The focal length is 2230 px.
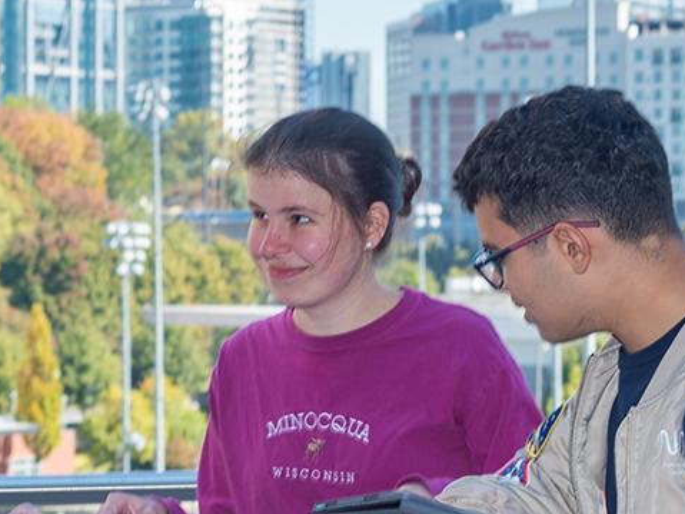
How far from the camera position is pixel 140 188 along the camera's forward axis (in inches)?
2528

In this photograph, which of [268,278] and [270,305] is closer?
[268,278]

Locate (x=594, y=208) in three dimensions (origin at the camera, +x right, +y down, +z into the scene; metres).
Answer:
(0.23, -0.05, 2.06)

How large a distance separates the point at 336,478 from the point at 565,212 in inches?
29.9

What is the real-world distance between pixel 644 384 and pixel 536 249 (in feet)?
0.53

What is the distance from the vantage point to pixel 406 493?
199cm

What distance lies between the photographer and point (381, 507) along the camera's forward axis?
78.2 inches

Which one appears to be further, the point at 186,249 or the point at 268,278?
the point at 186,249

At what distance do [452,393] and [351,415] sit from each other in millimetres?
131

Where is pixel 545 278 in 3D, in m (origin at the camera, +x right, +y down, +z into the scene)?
(0.19, 0.02, 2.09)

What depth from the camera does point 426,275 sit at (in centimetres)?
7893

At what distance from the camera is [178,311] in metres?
50.0

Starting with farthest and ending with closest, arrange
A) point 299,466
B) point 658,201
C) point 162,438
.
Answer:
point 162,438, point 299,466, point 658,201

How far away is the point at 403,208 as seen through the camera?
2.99 meters

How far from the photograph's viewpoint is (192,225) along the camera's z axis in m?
63.9

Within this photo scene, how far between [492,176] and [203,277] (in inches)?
2183

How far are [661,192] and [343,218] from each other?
2.78ft

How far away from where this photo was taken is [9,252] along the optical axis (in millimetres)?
53185

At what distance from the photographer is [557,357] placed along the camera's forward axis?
120 feet

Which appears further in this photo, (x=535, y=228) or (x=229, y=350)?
(x=229, y=350)

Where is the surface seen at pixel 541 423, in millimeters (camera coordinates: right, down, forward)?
(224, 187, 2512)

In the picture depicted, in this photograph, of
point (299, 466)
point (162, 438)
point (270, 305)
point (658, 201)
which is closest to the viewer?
point (658, 201)

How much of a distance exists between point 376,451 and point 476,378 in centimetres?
16
